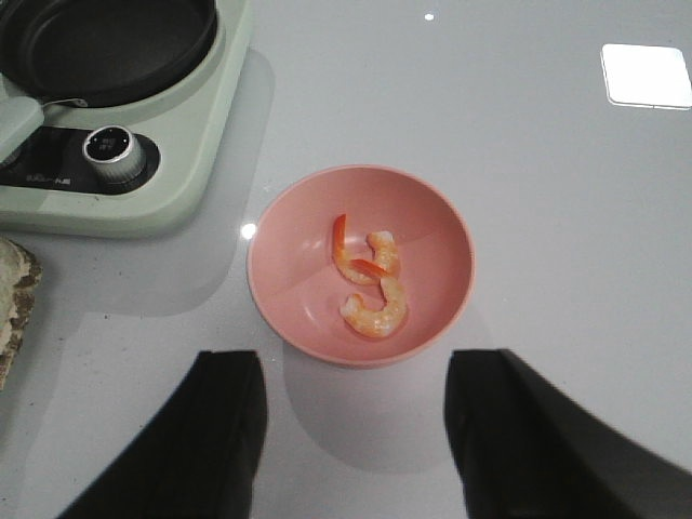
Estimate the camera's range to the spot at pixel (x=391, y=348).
The distance between the lens and the spot at pixel (x=391, y=348) is 12.8 inches.
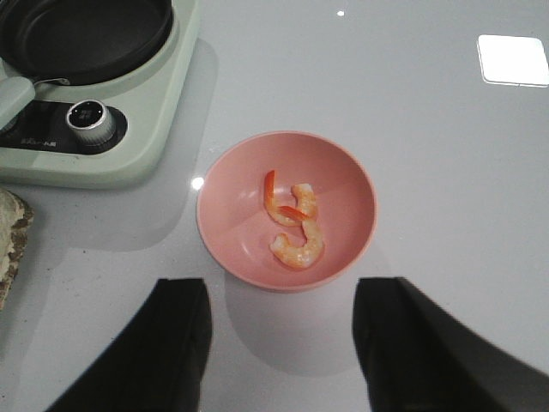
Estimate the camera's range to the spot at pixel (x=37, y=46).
The distance between the lens and the spot at pixel (x=37, y=46) is 16.3 inches.
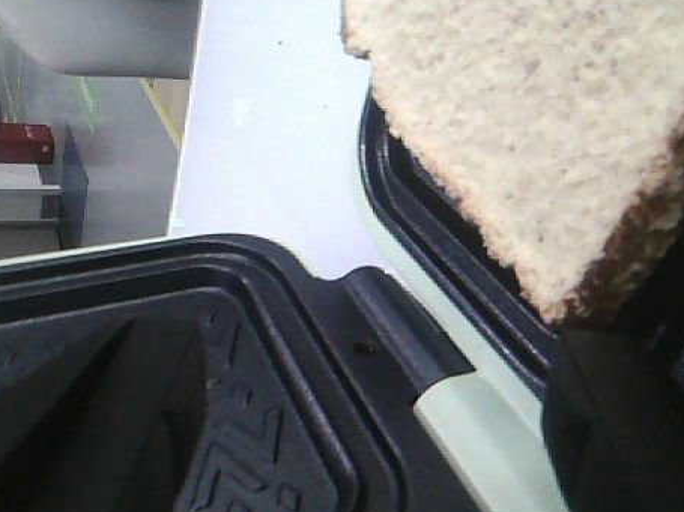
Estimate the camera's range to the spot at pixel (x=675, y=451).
The distance between the lens and the spot at pixel (x=675, y=451) is 3.3 inches.
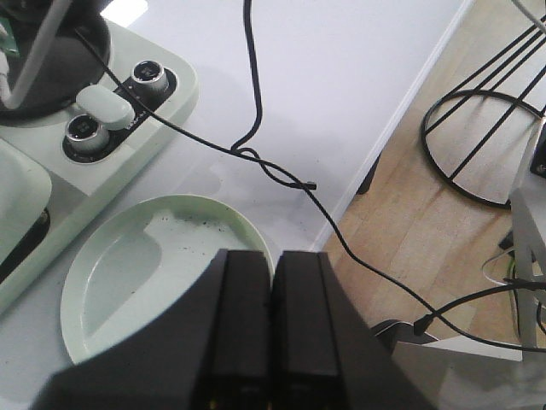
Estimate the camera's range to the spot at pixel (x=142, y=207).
The distance between the lens and the spot at pixel (x=142, y=207) is 16.2 inches.
